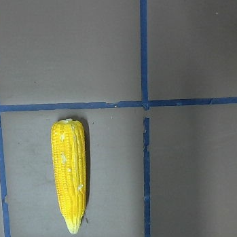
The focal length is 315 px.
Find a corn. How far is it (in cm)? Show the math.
Position in the image: (69, 175)
Edges: (67, 119), (75, 233)
Apparent size = sqrt((75 - 67)**2 + (233 - 119)**2) = 114 px
Real size ~ 18.5 cm
Depth = focal length * real size / apparent size = 315 * 18.5 / 114 = 51.1 cm
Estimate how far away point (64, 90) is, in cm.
49.8
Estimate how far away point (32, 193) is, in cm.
53.0
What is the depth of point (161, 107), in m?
0.50
